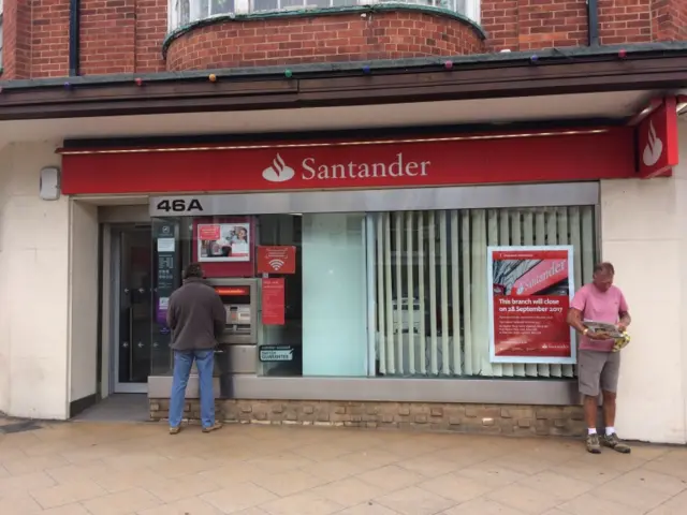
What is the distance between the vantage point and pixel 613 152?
555 cm

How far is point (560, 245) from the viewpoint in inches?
231

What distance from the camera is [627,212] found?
559cm

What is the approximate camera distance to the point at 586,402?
5.30m

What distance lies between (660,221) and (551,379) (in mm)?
1878

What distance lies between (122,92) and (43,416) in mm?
3785

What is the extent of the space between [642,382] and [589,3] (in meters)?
3.81

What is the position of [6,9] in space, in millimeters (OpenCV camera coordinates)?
(-4035, -2980, 6836)

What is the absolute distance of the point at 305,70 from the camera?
192 inches

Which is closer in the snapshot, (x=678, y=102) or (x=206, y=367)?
(x=678, y=102)

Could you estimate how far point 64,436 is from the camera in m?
5.80

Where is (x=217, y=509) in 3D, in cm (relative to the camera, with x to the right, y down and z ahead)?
(-89, 178, 403)

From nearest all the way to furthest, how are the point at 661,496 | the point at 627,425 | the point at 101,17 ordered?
the point at 661,496, the point at 627,425, the point at 101,17

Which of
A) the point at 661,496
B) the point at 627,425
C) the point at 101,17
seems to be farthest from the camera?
the point at 101,17

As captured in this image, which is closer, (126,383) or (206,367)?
(206,367)

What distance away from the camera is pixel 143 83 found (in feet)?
16.5

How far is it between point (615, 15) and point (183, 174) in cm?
479

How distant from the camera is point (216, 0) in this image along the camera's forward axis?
6.11 metres

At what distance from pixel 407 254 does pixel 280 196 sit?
150 centimetres

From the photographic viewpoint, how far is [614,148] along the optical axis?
5559mm

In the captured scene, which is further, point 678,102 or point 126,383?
point 126,383

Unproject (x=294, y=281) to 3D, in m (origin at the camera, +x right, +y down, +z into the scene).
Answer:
(-0.54, 0.27, 6.33)

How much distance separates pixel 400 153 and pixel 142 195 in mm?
2891
